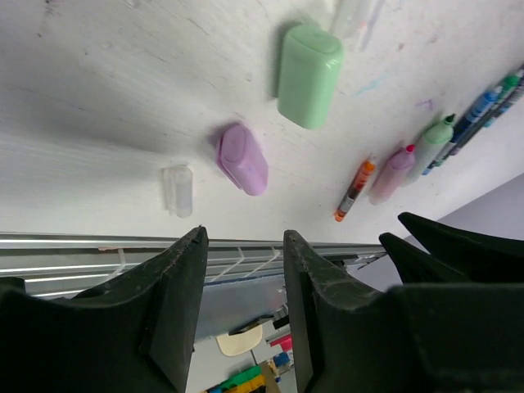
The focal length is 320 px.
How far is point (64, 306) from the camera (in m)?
0.05
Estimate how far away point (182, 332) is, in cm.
11.7
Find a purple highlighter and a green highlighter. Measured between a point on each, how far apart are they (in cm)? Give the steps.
Purple highlighter: pixel (241, 160), depth ≈ 15.0 cm
Green highlighter: pixel (313, 53), depth ≈ 11.4 cm
Offset in the image plane ≈ 4.3 cm
Depth offset = 15.0 − 11.4 = 3.6 cm
Total distance = √(offset in the image plane² + depth offset²) = √(4.3² + 3.6²) = 5.6 cm
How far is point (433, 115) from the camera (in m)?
0.24
